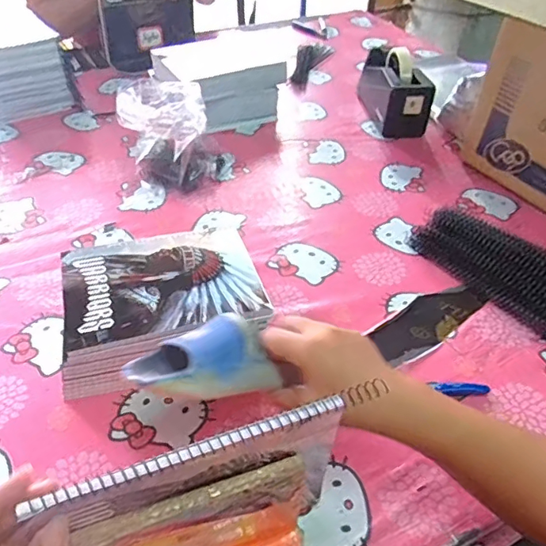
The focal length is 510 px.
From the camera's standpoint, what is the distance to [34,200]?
0.736 m

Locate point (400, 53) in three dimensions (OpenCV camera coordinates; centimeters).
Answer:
(22.5, -38.8, 92.5)

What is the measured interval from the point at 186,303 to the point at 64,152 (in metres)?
0.476

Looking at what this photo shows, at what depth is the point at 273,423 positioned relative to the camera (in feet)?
1.022

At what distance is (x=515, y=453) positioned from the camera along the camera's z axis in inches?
14.11

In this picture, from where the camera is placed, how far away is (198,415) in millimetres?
493

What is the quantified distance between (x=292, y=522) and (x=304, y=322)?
0.161m

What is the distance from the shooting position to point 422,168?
84.6 cm

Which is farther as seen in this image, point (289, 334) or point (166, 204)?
point (166, 204)

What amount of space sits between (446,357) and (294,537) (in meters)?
0.257

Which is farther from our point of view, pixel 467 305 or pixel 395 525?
pixel 467 305

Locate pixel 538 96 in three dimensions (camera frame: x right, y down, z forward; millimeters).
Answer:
(362, -241, 720)

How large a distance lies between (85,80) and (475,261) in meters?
0.873

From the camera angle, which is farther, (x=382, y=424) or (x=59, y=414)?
(x=59, y=414)

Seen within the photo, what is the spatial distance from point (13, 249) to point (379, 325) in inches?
18.62

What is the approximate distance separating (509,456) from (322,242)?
15.40 inches

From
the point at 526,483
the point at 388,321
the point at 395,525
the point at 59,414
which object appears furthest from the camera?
the point at 388,321

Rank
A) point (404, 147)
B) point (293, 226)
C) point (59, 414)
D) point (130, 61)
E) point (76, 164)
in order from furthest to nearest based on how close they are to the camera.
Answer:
point (130, 61) > point (404, 147) > point (76, 164) > point (293, 226) > point (59, 414)

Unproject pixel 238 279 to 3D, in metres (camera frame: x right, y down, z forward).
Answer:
(-0.037, 0.007, 0.540)

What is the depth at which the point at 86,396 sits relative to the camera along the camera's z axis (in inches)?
19.71

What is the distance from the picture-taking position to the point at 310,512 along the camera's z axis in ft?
1.401

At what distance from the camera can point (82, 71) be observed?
111.4cm

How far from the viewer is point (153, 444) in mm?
470
